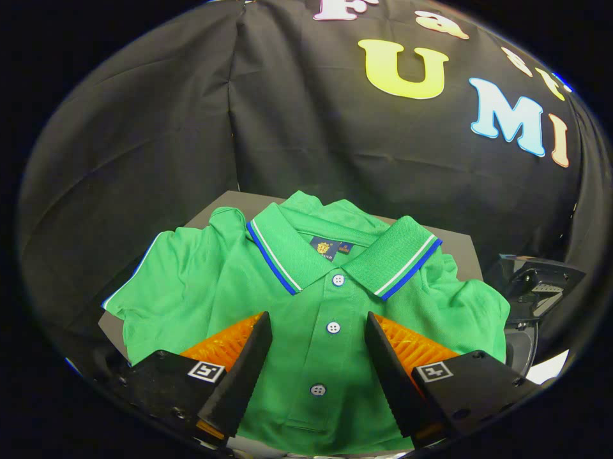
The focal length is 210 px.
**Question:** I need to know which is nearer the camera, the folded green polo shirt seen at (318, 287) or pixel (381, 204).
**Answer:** The folded green polo shirt seen at (318, 287) sits closer.

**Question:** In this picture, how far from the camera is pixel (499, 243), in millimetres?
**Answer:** Its depth is about 647 millimetres.

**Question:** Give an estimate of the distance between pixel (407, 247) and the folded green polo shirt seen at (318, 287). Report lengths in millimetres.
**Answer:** 82 millimetres

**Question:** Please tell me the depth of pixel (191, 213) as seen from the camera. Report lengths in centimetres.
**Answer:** Roughly 67.7 centimetres.

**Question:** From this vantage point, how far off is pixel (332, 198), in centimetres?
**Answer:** I'd say 83.5 centimetres.

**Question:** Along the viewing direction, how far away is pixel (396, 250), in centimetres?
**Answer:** Estimated at 15.6 centimetres.

